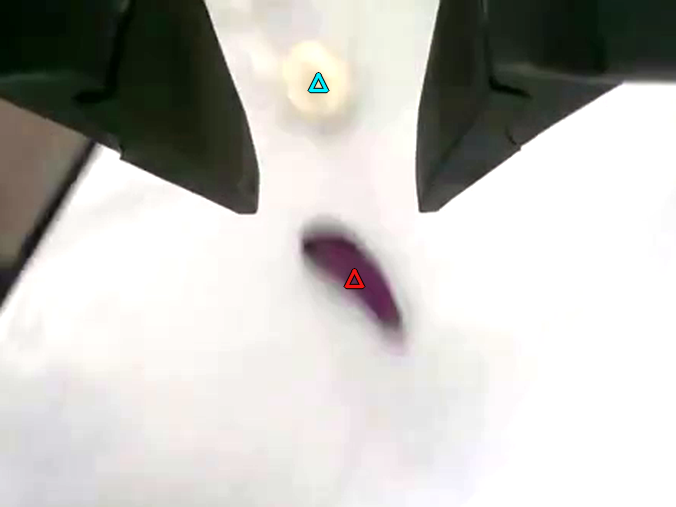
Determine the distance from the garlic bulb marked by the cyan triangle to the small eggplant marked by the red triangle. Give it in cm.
11.4 cm
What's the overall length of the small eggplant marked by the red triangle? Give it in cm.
5.3 cm
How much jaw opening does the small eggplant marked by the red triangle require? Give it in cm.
1.6 cm
